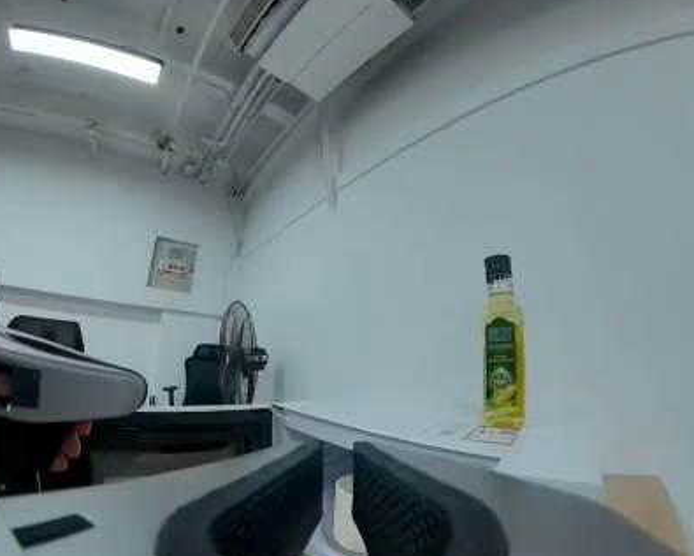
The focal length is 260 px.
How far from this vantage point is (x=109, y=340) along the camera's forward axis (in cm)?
194.9

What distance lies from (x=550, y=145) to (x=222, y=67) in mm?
2396

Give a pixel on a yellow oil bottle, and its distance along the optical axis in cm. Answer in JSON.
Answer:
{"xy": [505, 351], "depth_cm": 26.8}

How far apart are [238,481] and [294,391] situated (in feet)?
5.526

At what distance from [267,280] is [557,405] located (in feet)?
6.776

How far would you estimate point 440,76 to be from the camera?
1.262 m

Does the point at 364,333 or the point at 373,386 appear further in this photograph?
the point at 364,333

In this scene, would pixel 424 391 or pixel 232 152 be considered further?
pixel 232 152

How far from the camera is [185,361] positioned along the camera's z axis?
7.649 feet

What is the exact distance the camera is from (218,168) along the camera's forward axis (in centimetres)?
279.3

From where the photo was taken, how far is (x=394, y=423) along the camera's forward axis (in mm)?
293

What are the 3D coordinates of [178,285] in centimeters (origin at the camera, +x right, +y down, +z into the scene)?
(-174.1, 5.5, 247.1)

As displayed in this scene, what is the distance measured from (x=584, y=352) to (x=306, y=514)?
87.6cm

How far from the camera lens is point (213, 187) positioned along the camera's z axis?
2899 mm

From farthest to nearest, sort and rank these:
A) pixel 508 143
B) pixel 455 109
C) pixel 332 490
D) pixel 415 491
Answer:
1. pixel 455 109
2. pixel 508 143
3. pixel 332 490
4. pixel 415 491

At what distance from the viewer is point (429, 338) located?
0.991 meters

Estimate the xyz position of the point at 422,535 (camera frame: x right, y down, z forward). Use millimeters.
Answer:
(22, 73, 54)

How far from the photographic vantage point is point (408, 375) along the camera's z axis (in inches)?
40.20

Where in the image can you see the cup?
(345, 511)
